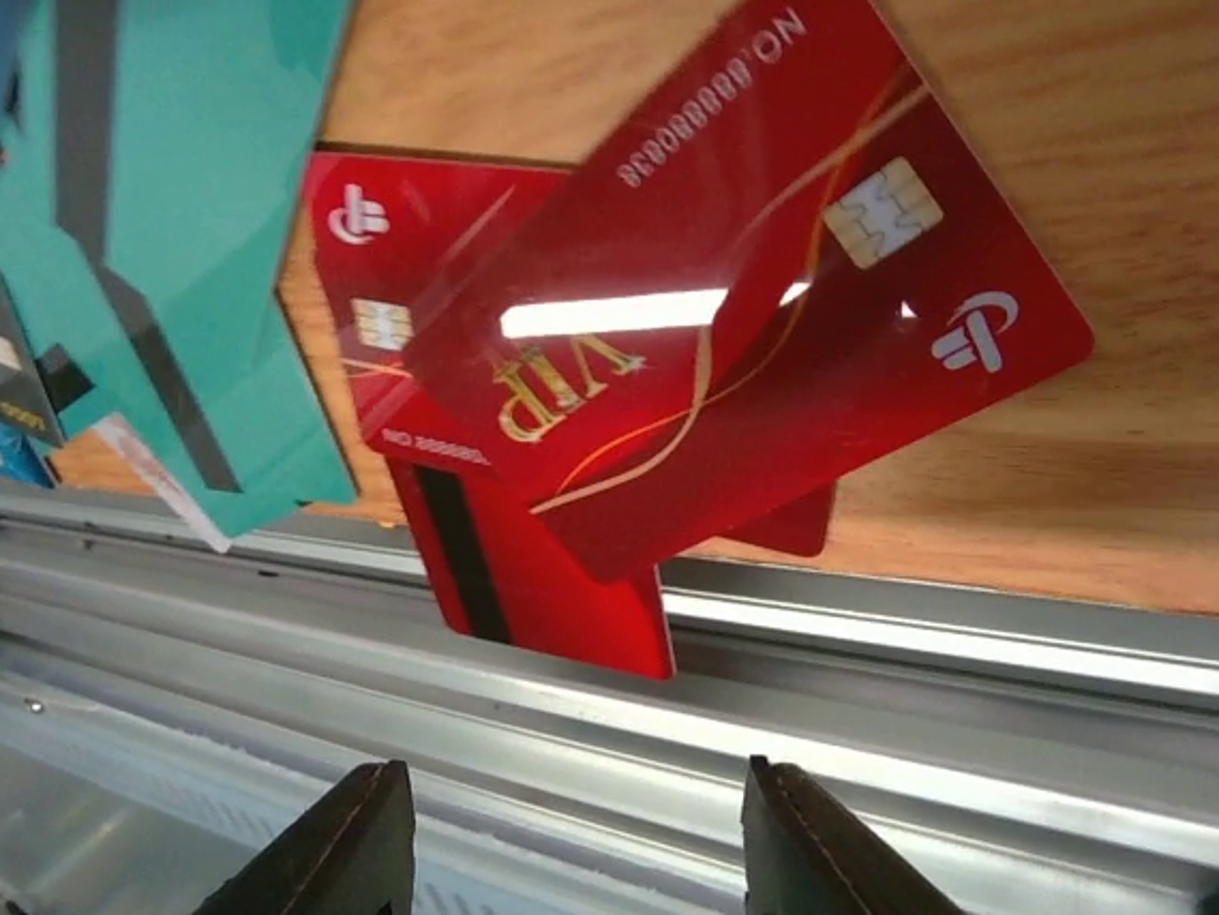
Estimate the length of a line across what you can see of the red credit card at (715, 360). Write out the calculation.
Actual size: about 5.3 cm
Edges: (583, 166), (805, 491)
Size in pixels = sqrt((805 - 583)^2 + (491 - 166)^2) = 394 px
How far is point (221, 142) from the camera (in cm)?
13.2
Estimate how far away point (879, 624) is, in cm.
15.0
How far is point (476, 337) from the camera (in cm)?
13.1
